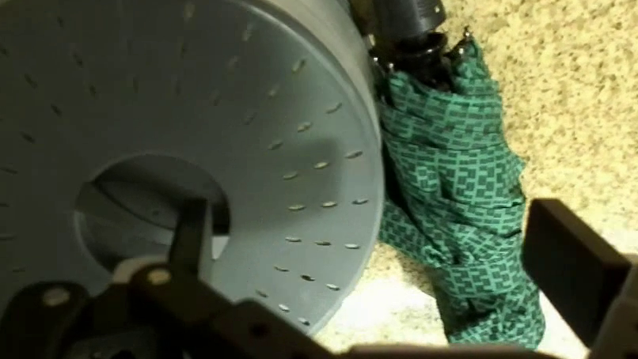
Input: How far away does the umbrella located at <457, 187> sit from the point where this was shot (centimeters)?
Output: The camera is 30.5cm from the umbrella located at <457, 187>.
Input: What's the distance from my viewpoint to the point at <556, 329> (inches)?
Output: Roughly 17.9in.
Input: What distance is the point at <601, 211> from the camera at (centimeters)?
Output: About 41.3cm.
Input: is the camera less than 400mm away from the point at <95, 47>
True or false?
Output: True
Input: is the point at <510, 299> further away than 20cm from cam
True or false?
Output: True
